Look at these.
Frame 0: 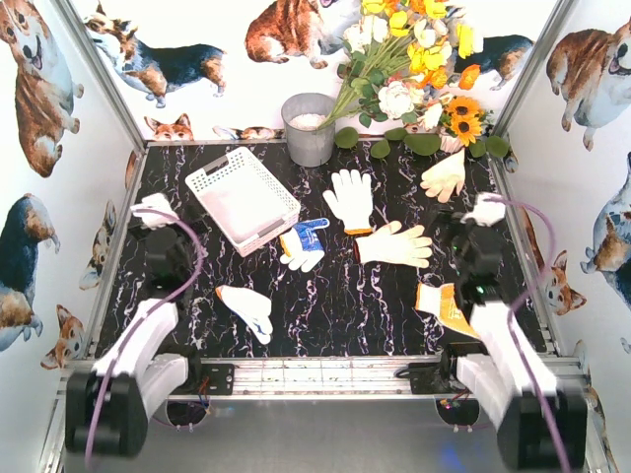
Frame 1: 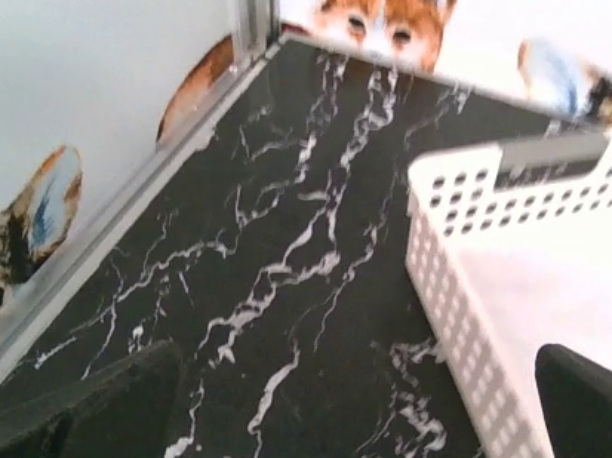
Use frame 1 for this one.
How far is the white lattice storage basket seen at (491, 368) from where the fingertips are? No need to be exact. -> Approx. 16 centimeters.
